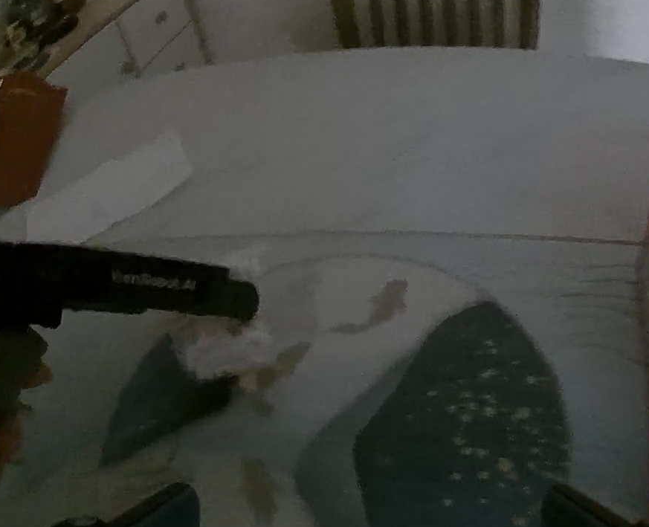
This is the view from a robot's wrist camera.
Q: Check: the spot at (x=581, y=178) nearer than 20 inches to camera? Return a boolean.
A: True
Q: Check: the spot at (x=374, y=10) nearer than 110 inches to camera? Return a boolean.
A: True
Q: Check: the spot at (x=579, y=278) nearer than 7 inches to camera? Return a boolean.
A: False
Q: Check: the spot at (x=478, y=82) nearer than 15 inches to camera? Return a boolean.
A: False
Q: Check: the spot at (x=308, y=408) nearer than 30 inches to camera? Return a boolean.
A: True
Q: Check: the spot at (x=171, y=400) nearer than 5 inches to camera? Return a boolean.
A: False
